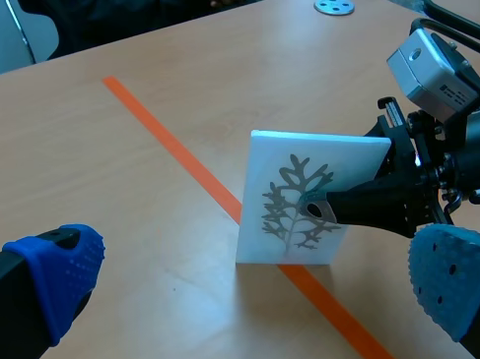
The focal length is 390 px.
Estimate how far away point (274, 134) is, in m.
0.247
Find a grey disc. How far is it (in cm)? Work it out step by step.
Position in the image: (333, 6)
Endpoints: (314, 6), (354, 6)
Span in the image = 354 - 314 = 40 px
Real span ≈ 7.2 cm
Depth = focal length * real span / span in the image = 390 * 7.2 / 40 = 70.2 cm
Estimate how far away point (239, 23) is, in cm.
63.7
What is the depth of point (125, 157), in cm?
43.5
